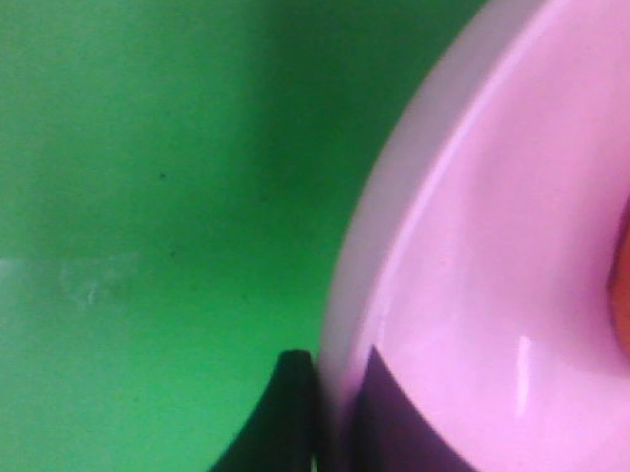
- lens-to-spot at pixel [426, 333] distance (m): 0.132
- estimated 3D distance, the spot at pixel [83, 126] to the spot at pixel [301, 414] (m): 0.089
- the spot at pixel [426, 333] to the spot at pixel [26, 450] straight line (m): 0.108
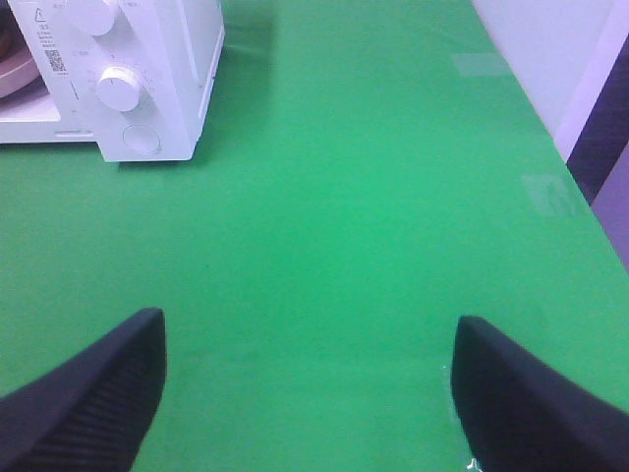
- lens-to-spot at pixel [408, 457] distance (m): 0.322
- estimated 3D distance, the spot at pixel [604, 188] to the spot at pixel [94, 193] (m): 1.228
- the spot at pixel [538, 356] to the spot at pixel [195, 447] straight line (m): 0.254
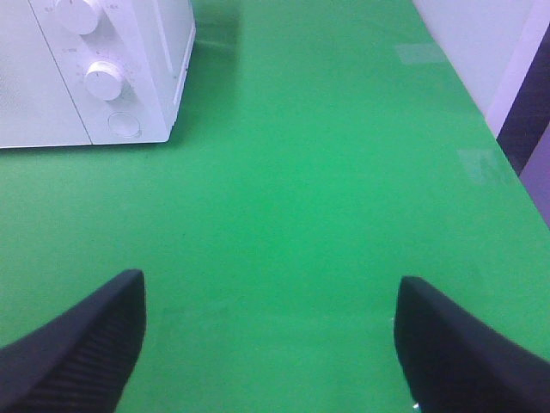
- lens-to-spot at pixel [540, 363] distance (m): 0.080
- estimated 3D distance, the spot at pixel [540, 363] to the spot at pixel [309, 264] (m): 0.328
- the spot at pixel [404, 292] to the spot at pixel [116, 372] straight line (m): 0.076
